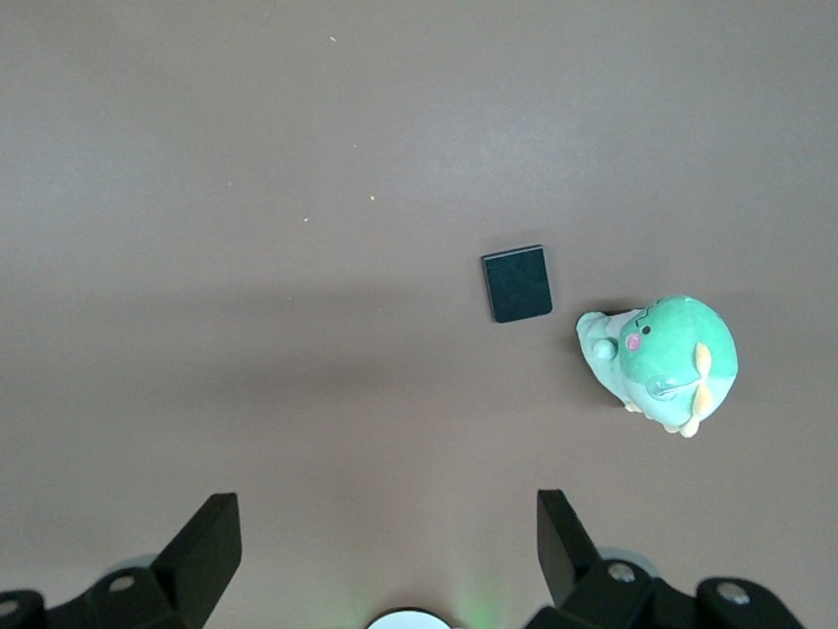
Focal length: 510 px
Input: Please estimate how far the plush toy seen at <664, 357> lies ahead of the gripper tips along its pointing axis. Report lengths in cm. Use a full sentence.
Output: Along the tool axis, the plush toy seen at <664, 357> sits beyond the tool tip by 29.1 cm.
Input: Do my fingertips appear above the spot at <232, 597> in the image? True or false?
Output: True.
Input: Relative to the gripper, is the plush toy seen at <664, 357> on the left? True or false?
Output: false
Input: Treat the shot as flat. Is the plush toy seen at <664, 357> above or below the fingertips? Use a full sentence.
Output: In the shot, the plush toy seen at <664, 357> is above the fingertips.
